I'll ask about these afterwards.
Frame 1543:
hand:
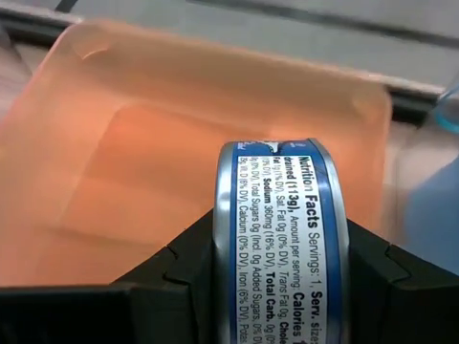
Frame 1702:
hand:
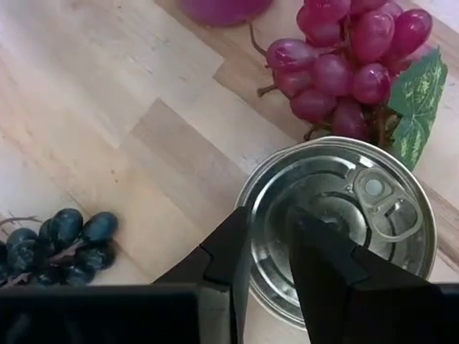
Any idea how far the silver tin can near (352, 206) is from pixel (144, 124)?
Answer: That's roughly 0.133 m.
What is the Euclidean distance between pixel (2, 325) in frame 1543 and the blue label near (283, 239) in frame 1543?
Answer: 0.056 m
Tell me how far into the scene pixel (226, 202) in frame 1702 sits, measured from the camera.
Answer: It's 0.188 m away.
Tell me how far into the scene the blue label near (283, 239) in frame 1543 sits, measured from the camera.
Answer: Approximately 0.077 m.
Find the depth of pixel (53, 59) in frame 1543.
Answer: About 0.176 m from the camera.
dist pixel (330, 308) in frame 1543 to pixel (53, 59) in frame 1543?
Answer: Roughly 0.186 m.
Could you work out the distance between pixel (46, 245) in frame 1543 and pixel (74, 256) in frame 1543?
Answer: The distance is about 0.019 m.
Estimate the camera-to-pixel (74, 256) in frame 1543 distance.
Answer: I'd estimate 0.196 m.
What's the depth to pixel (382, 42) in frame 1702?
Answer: 0.129 m or so.
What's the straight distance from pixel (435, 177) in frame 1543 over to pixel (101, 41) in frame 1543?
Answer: 0.214 m or so.
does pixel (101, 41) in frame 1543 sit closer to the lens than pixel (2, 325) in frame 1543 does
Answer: No
